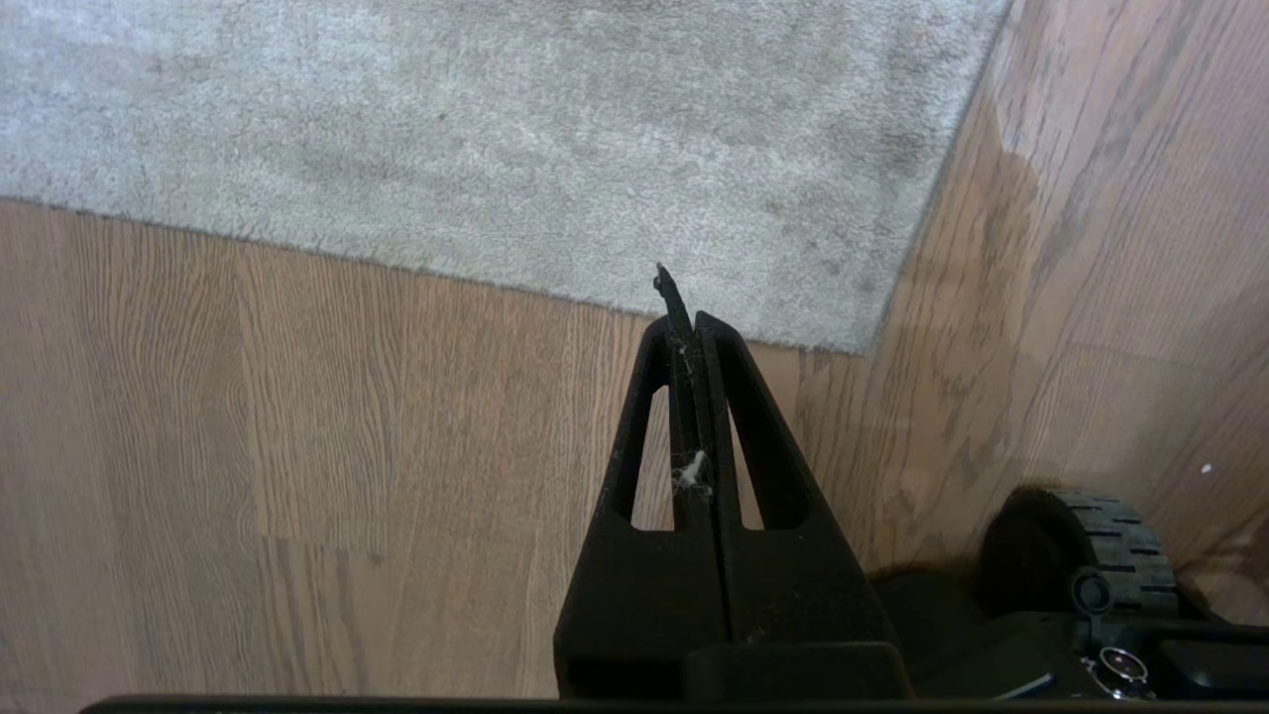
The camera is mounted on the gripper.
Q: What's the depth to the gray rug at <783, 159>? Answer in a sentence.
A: It's about 43.6 cm away.
